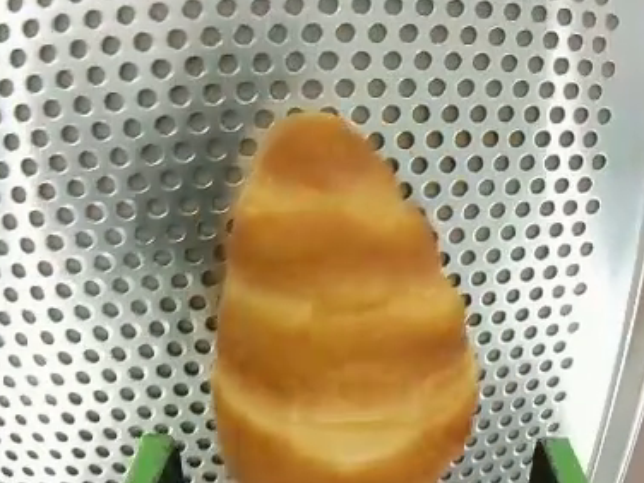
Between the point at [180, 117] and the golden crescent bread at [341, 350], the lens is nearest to the golden crescent bread at [341, 350].
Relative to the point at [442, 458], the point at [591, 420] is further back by 6.5 centimeters.
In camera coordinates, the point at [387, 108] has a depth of 15.9 centimeters.
